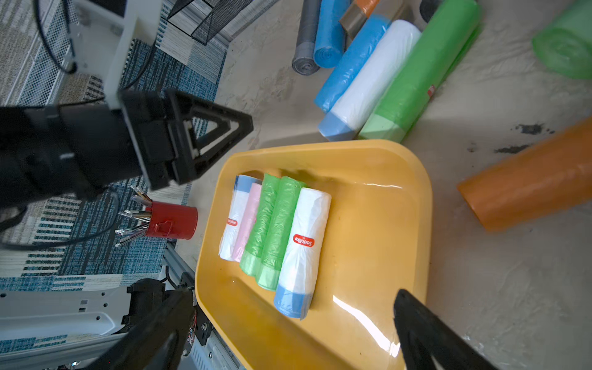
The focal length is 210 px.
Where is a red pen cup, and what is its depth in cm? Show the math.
Pixel: (173, 220)
Endpoints: (170, 237), (172, 204)
Span in the image = √((172 - 170)² + (237 - 204)²) = 33 px
Real span ≈ 8.6 cm
Depth = focal length · real span / span in the image = 210 · 8.6 / 33 = 54.7 cm
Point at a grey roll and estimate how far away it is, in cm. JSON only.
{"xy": [305, 66], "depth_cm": 37.5}
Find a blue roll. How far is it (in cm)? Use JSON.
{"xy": [362, 47], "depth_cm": 27.0}
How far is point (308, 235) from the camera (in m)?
0.258
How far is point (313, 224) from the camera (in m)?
0.258
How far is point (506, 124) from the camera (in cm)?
18.5
